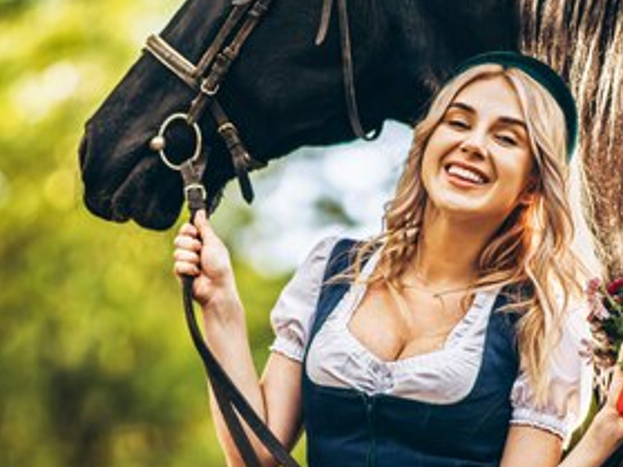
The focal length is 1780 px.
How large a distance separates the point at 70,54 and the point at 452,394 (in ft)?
45.0

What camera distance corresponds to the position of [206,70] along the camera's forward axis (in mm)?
4260

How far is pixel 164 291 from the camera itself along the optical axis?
708 inches

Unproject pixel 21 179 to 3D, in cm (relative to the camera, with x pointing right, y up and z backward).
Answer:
(-275, 51, -1715)

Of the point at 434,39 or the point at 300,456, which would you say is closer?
the point at 434,39

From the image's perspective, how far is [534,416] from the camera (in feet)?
11.7

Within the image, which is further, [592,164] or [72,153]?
[72,153]

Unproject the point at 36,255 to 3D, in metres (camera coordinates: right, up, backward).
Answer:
(-2.62, -0.21, -17.26)

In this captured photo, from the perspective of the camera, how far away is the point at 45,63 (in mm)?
16416

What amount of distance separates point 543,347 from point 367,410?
0.38 metres

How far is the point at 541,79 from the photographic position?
3.73m

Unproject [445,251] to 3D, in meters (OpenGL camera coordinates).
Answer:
(0.29, -0.04, -3.80)

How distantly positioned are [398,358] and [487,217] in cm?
36

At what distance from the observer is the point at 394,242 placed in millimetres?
3842

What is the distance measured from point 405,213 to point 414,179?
8 cm

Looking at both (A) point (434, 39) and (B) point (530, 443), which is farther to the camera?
(A) point (434, 39)

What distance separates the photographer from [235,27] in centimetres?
427

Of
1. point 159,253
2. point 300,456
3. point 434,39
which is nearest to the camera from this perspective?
point 434,39

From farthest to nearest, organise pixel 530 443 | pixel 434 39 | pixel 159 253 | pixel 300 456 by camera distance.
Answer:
pixel 159 253, pixel 300 456, pixel 434 39, pixel 530 443

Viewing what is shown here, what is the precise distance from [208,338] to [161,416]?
1541 cm

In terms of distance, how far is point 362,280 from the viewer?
12.4 feet

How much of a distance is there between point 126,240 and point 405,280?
12906mm

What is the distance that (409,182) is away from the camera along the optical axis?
12.8 feet
